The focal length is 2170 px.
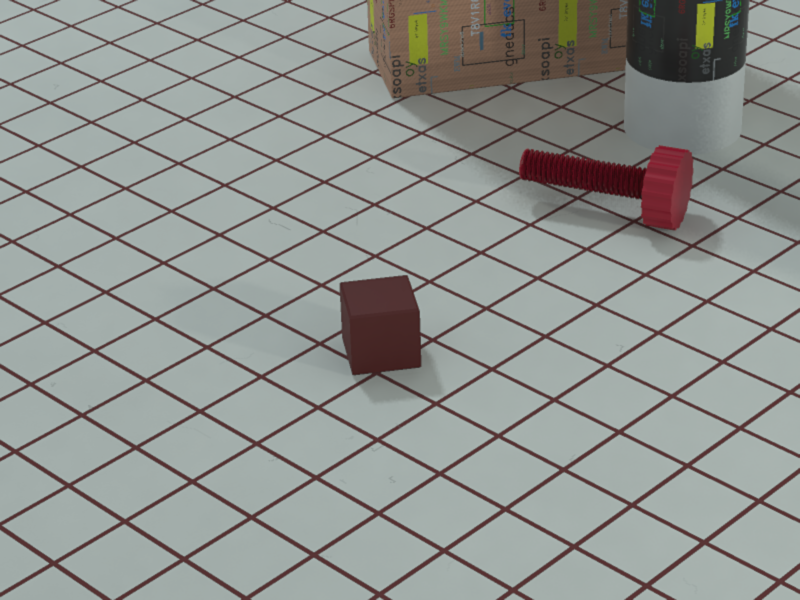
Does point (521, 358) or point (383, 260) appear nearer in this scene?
point (521, 358)

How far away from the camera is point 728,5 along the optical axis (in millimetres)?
1050

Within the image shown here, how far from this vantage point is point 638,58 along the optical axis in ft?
3.528

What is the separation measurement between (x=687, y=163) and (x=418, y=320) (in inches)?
7.02

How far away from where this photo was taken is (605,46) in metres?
1.161

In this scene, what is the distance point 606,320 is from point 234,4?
40.1 cm

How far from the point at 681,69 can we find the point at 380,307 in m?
0.239

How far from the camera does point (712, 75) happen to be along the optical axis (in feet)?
3.499

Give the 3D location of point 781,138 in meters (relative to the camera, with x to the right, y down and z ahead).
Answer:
(0.194, -0.082, 1.100)

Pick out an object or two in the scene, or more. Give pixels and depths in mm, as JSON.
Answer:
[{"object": "bolt", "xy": [646, 185], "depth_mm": 1004}]

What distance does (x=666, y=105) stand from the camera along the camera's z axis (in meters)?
1.076

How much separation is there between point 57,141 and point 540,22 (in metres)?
0.261

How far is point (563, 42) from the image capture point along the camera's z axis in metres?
1.155

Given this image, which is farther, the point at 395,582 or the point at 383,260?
the point at 383,260

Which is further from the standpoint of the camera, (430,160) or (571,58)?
(571,58)

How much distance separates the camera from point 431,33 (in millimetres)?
1135

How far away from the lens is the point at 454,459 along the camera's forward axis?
87.1cm

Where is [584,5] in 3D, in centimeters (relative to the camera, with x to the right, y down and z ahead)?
(9.8, -15.6, 114.6)
